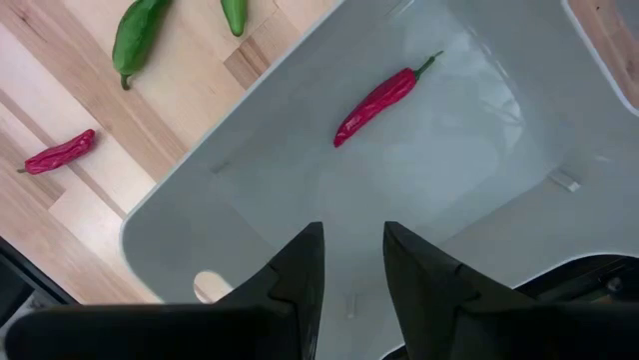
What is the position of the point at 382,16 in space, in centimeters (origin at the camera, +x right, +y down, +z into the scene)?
(2.9, -8.2, 15.9)

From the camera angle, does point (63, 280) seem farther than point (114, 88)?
Yes

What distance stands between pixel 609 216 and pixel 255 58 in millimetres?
184

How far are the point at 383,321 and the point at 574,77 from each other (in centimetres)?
14.8

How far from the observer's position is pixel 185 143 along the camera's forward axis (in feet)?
0.659

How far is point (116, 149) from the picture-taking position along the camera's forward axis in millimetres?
208

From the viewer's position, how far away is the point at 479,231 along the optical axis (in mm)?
183

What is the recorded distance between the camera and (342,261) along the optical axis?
212 mm

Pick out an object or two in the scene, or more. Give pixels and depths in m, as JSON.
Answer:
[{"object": "pale grey tray", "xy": [479, 190], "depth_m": 0.183}]

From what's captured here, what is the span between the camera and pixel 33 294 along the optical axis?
0.867 ft

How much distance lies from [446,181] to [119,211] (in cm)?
21.8

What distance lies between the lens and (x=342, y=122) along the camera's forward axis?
0.179 meters

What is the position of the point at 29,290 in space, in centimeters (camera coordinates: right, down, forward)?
(-24.2, 8.8, 26.5)

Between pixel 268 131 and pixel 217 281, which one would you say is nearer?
pixel 268 131

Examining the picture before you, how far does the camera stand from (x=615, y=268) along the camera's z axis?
18.1 cm

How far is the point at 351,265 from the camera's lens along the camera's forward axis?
212mm

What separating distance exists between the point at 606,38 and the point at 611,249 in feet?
0.326

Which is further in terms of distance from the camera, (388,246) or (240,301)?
(388,246)
